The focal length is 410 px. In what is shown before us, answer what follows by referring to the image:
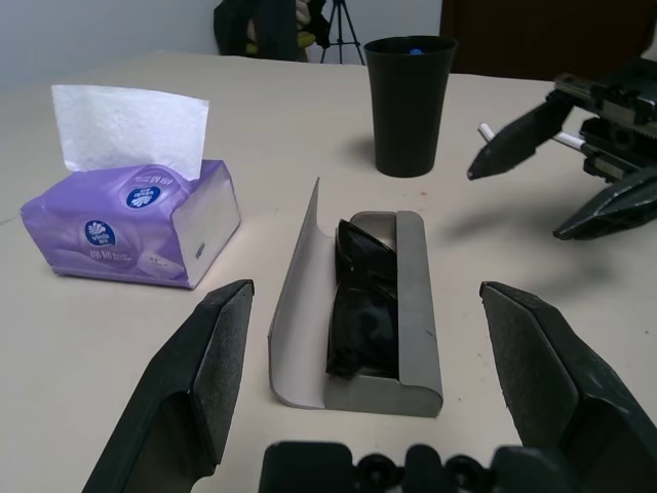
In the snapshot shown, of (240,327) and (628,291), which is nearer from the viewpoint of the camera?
(240,327)

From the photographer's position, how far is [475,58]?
1.939m

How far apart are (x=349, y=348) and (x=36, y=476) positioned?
0.519 ft

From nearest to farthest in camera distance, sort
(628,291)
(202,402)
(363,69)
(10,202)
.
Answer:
(202,402) → (628,291) → (10,202) → (363,69)

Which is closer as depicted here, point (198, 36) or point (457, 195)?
point (457, 195)

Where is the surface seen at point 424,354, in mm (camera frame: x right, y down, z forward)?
(47, 53, 197)

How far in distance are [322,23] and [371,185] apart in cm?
160.4

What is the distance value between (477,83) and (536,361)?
646 mm

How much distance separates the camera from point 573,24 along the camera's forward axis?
1.674 metres

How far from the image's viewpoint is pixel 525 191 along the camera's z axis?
0.357m

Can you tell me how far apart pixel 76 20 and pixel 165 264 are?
57.31 inches

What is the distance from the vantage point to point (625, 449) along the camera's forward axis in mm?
65

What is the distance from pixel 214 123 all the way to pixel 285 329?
43.3cm

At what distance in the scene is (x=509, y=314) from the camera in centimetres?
10.0

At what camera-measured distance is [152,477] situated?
0.066m

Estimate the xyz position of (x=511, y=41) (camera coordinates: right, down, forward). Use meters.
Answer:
(0.837, -0.939, 1.823)

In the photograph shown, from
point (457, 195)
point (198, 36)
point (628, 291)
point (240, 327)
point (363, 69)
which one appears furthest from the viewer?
point (198, 36)

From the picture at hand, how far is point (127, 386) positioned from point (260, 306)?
89mm

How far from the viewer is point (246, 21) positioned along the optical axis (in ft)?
5.150

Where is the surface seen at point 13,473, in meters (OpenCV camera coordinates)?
(-0.148, 0.107, 0.187)

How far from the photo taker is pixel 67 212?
26.6 centimetres

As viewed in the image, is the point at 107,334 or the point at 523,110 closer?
the point at 107,334

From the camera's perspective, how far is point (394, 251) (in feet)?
0.944
